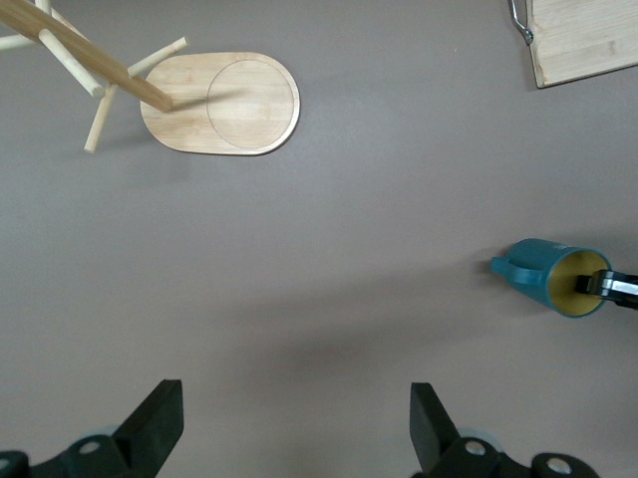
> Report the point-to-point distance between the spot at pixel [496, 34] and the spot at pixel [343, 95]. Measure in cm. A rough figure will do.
22
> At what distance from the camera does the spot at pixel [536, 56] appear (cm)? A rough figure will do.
51
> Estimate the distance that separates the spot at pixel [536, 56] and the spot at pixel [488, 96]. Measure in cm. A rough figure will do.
8
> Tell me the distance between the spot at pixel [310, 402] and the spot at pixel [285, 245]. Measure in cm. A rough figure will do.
24
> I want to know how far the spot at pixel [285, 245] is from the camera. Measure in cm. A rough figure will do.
56
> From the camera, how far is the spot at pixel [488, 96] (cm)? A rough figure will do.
53
